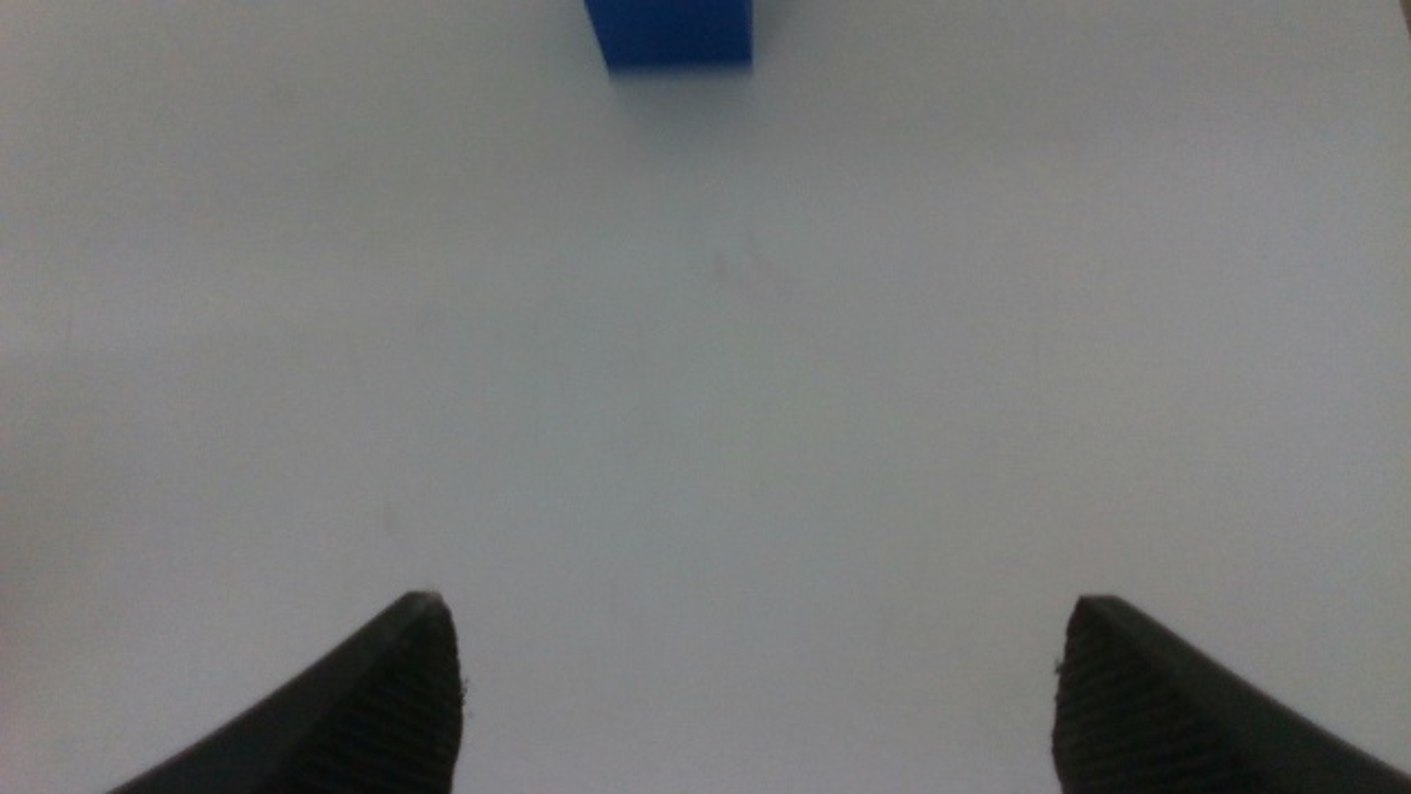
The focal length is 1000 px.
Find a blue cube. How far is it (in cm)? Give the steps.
Location: (649, 40)
Endpoints: (598, 35), (750, 35)
Size in pixels = 750 - 598 = 152 px
Real size: about 4.9 cm
Depth = focal length * real size / size in pixels = 1000 * 4.9 / 152 = 32.2 cm
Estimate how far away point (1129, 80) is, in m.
0.332
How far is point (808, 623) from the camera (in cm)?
30.0
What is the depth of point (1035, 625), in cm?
29.1
